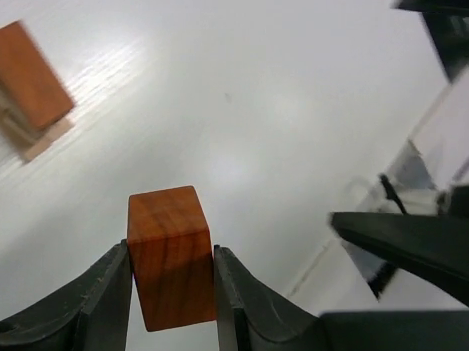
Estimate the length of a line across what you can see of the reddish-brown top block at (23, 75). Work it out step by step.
Real size ~ 3.0 cm
Edge pixels: (5, 88), (46, 61)
Size in pixels = sqrt((46 - 5)**2 + (88 - 61)**2) = 49 px
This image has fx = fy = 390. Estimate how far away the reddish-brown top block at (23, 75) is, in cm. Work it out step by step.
Distance = focal length * real size / size in pixels = 390 * 3.0 / 49 = 23.9 cm
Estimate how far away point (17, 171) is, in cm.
33.0
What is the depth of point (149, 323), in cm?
15.1
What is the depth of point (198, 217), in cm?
14.5
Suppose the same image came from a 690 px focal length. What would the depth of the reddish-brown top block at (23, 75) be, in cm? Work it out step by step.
Distance = focal length * real size / size in pixels = 690 * 3.0 / 49 = 42.2 cm
